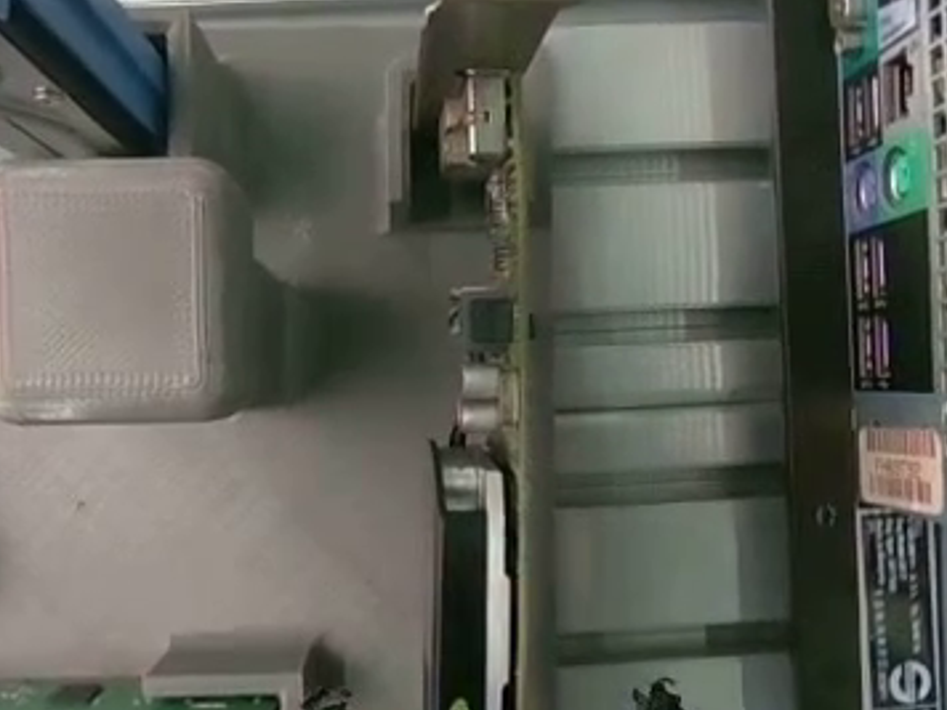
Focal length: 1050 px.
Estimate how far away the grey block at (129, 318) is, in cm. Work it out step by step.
True size ≈ 2.8 cm
Endpoints: (129, 160), (129, 421)
Size in the image = 421 − 160 = 261 px
Distance from the camera = focal length × true size / size in the image = 1050 × 2.8 / 261 = 11.3 cm
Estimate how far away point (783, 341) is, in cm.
24.6
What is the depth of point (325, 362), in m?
0.25
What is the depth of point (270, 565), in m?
0.26
